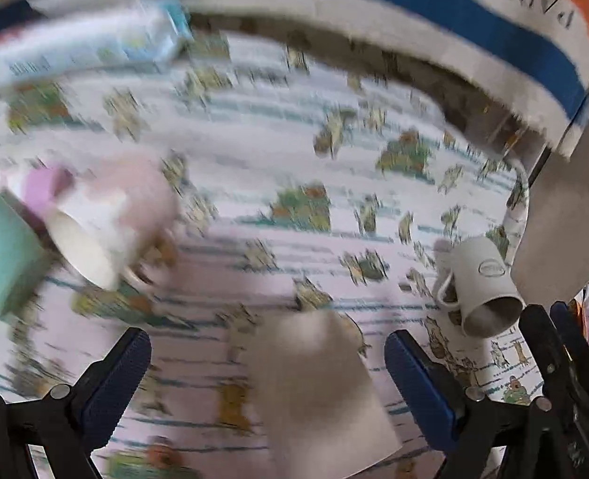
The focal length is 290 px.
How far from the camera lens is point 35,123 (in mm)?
177

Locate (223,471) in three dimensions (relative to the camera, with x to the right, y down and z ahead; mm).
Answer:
(-43, 153, 141)

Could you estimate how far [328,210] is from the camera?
35.3 cm

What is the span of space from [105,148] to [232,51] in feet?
0.570

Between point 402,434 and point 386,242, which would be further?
point 386,242

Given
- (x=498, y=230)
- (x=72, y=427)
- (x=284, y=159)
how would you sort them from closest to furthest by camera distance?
1. (x=72, y=427)
2. (x=284, y=159)
3. (x=498, y=230)

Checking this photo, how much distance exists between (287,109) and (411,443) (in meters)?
0.316

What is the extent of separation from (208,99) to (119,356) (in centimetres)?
21.7

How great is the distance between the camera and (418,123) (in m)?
0.291

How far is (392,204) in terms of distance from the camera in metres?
0.370

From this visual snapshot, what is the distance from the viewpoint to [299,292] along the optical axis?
27.1 cm

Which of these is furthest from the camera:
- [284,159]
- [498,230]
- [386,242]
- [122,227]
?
[498,230]

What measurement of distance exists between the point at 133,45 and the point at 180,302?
0.715 feet

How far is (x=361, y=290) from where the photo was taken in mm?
296

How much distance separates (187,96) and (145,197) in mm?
96

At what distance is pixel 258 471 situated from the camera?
0.147 m

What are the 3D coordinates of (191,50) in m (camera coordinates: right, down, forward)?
(-0.108, -0.210, 0.254)

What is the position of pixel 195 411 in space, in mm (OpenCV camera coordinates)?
(-66, 119, 166)

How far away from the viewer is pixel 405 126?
283 mm

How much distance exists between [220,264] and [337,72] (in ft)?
0.870

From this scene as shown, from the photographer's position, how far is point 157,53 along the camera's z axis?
0.589 ft

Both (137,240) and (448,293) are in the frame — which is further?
(448,293)

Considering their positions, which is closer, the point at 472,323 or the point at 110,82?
the point at 110,82
